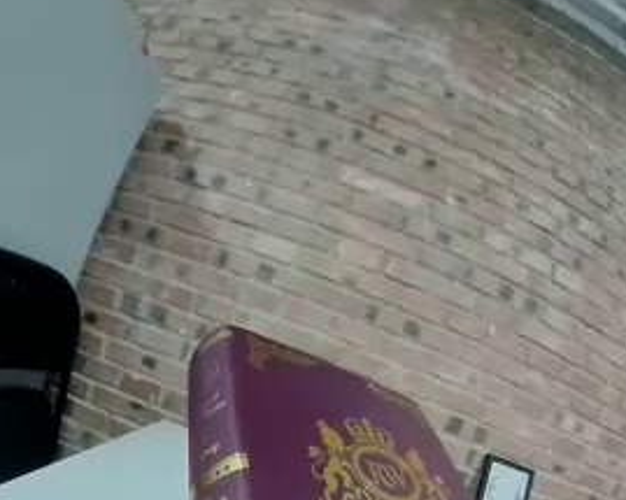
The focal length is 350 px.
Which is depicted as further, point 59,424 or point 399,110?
point 399,110

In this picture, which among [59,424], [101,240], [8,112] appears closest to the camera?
[8,112]

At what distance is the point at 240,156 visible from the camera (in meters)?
0.925

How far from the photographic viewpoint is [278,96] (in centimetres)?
98.7

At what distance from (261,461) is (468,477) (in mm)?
876

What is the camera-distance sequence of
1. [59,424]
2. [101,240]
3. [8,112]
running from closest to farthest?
[8,112], [59,424], [101,240]

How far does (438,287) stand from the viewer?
33.22 inches

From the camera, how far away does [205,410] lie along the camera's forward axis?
10.8 cm

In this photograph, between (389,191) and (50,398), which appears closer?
(50,398)

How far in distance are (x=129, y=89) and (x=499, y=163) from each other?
0.930 metres

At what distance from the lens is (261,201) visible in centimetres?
88.8

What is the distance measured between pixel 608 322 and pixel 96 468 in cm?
126.5

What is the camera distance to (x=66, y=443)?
0.677 metres

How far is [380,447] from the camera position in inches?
4.87

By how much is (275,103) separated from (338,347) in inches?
26.25

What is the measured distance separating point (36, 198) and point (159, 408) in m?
0.522

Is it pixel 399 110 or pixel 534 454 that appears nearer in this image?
pixel 534 454

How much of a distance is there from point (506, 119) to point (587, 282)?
1.692 ft

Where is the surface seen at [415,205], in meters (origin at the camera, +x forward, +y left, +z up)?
(0.904, -0.254, 0.116)

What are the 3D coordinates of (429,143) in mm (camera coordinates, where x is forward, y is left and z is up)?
(964, -305, 294)

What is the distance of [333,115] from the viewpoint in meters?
0.974

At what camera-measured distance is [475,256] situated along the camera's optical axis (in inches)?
34.41

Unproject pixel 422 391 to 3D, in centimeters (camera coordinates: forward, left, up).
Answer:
(76.4, -26.5, -32.1)
